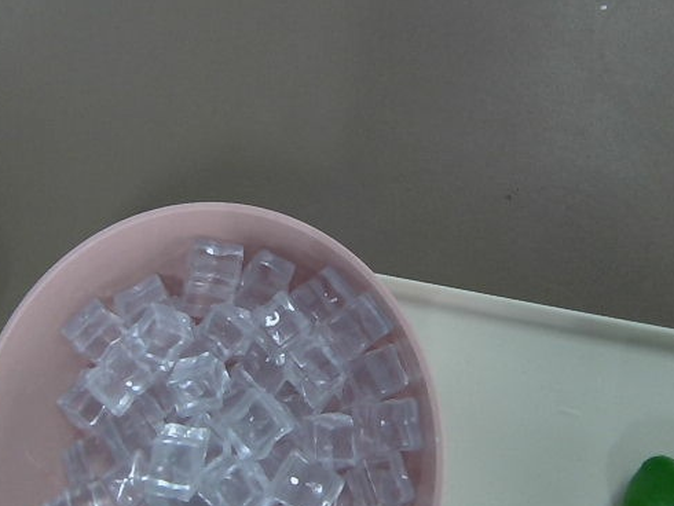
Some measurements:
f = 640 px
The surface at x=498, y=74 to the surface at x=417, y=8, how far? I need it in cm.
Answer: Around 6.5 centimetres.
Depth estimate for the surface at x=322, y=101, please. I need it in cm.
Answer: Around 37.8 centimetres.
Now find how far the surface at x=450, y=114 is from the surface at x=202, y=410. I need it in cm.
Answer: Around 20.8 centimetres.
